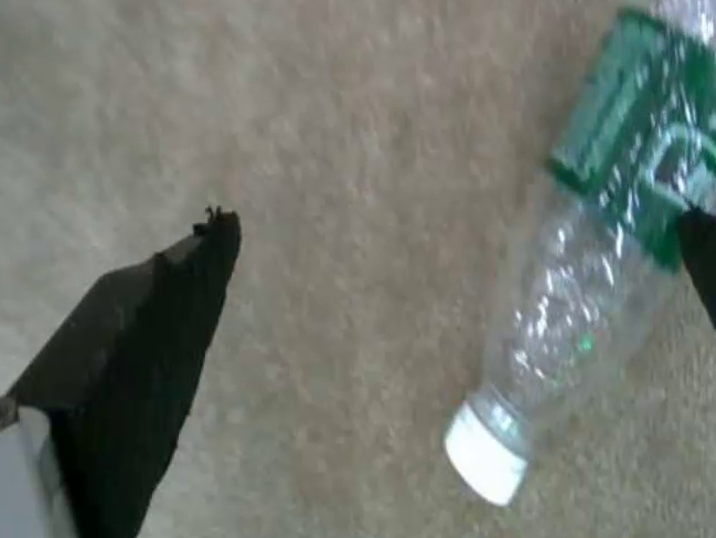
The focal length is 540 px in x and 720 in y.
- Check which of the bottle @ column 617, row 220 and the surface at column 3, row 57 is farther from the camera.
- the surface at column 3, row 57
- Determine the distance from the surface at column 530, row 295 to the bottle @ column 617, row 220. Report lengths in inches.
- about 1.6 in
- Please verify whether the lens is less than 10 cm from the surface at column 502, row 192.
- no
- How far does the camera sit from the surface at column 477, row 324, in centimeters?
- about 24.0 cm
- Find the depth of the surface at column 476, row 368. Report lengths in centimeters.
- about 24.1 cm
